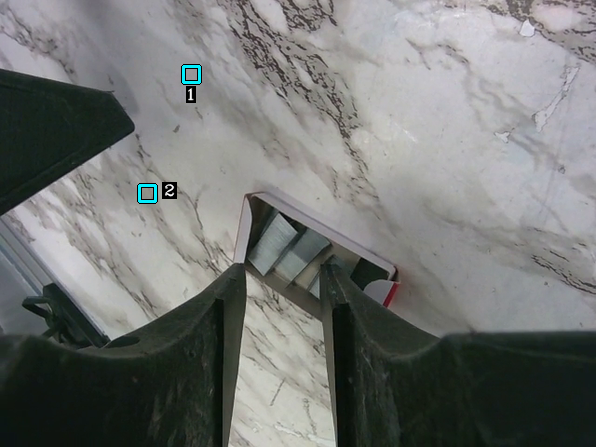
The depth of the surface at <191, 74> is 0.166 m.
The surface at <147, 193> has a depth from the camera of 0.218 m.
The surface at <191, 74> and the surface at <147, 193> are 0.083 m apart.
